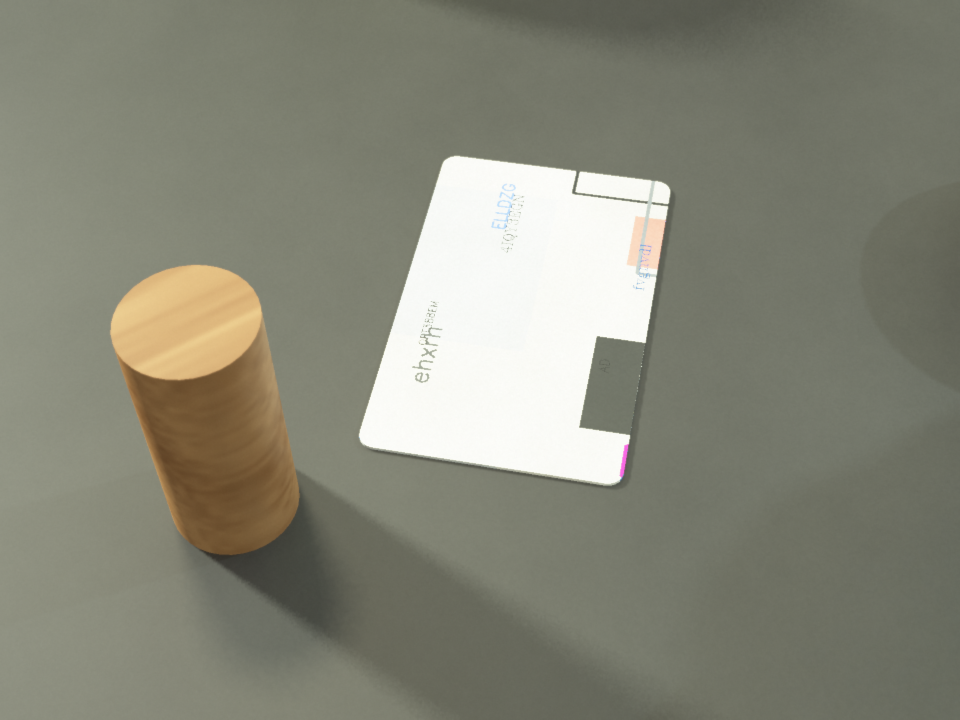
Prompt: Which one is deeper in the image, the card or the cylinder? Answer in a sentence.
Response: I think the card.

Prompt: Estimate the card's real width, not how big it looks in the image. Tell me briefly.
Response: Approximately 0.054 m.

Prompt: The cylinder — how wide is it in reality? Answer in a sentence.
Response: I'd put it at 0.024 m.

